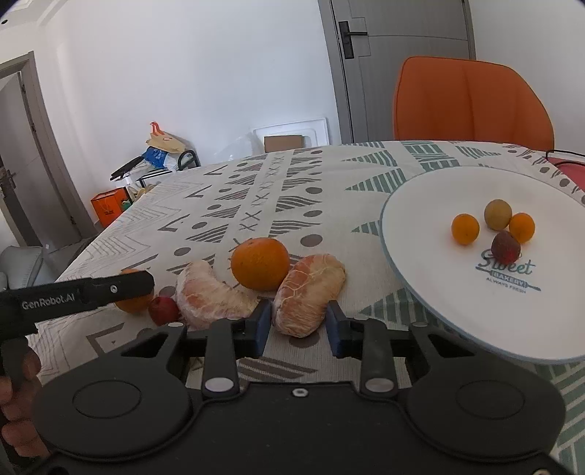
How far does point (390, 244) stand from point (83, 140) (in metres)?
2.644

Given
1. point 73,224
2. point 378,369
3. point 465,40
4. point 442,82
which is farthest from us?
point 73,224

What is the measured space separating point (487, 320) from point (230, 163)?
0.442m

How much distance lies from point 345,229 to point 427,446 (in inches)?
8.05

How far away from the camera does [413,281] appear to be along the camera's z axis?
13.3cm

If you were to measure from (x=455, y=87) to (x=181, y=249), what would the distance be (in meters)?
0.701

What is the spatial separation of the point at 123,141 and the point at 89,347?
2.119 metres

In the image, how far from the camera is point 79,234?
208.3 cm

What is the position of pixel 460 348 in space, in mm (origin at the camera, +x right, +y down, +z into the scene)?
(49, 33, 68)

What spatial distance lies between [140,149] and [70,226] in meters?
1.258

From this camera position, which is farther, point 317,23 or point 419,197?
point 317,23

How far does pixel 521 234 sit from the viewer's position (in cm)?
16.2

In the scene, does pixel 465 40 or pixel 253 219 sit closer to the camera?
pixel 253 219

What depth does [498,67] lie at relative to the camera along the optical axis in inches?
18.76

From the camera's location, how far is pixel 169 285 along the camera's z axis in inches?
8.56

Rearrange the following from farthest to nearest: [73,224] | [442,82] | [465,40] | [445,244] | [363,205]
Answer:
[73,224]
[465,40]
[442,82]
[363,205]
[445,244]

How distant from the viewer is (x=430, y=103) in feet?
1.745

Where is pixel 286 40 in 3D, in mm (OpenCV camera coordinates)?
(-80, -1125, 1227)

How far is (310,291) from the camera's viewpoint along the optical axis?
0.143 metres

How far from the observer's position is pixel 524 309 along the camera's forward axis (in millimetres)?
126

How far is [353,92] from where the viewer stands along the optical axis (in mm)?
1357

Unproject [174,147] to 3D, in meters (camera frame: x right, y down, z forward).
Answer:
(-0.813, -0.612, 1.564)

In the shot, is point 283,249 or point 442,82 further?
point 442,82
